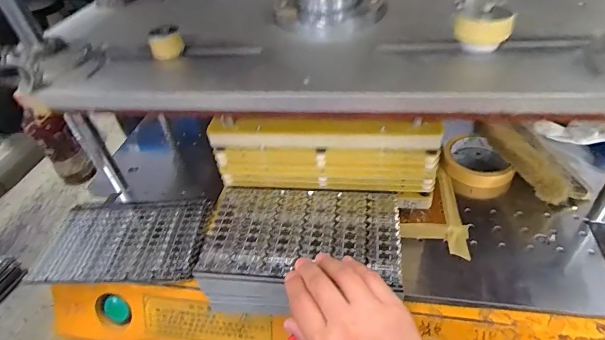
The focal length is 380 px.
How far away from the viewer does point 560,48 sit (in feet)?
1.14

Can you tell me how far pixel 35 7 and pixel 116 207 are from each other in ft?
6.50

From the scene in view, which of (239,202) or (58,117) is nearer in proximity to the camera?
(239,202)

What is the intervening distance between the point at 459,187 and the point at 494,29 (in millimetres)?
229

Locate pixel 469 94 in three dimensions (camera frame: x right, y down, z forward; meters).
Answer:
(0.136, -0.061, 0.308)

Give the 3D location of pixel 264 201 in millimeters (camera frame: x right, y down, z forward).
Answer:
(-42, 35, 425)

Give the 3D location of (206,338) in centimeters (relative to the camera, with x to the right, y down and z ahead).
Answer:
(-11.2, 19.6, 44.1)

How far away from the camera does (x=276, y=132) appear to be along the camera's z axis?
408 millimetres

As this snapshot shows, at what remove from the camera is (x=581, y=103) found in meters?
0.29

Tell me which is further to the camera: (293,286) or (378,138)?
(378,138)

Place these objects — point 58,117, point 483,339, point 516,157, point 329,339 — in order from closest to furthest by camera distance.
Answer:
point 329,339
point 483,339
point 516,157
point 58,117

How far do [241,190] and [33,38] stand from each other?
320 mm

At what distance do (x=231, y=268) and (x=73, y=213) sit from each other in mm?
296

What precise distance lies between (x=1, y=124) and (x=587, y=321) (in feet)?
3.50

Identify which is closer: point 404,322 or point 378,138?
point 404,322

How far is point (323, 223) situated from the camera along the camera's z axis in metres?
0.39

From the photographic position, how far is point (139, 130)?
0.70 m

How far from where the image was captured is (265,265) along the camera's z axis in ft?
1.19

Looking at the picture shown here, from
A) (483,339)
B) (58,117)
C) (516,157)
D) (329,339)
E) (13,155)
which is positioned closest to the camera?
(329,339)

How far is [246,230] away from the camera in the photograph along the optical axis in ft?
1.30

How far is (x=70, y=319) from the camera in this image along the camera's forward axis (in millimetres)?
475

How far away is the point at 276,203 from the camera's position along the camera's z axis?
0.42 metres

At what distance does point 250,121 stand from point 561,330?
36.5cm
